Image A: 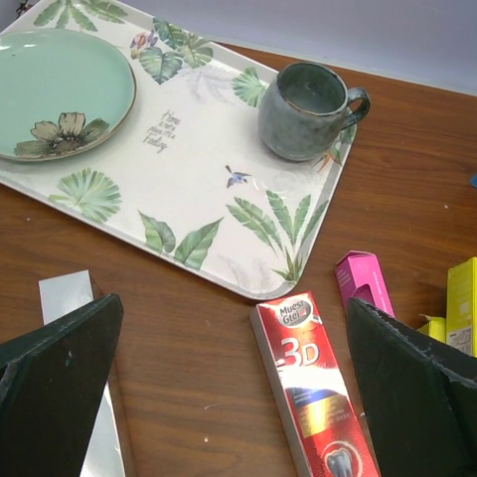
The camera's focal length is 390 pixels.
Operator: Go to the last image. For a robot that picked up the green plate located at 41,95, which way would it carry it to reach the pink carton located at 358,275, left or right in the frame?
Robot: right
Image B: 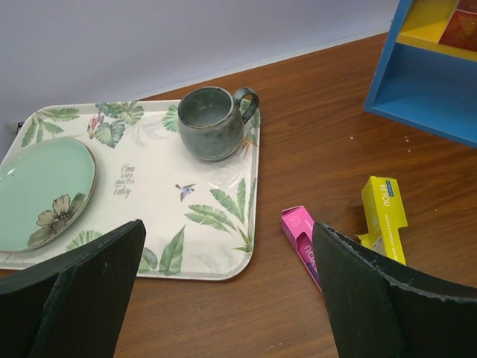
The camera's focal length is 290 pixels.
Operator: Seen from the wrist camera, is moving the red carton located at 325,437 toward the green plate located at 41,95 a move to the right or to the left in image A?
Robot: left
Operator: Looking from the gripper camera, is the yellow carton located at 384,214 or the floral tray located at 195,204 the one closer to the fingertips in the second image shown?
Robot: yellow carton
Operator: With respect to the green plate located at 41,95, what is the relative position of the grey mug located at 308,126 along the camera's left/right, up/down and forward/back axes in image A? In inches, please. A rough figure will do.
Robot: 12 to the right, 2 down, 1 back
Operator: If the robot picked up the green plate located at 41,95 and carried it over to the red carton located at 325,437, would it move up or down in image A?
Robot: down
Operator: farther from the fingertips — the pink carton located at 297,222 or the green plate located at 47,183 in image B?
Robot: green plate
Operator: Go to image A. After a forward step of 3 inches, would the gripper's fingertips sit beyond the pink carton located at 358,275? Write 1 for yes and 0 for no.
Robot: 0
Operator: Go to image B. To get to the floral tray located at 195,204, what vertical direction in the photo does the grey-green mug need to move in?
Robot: down
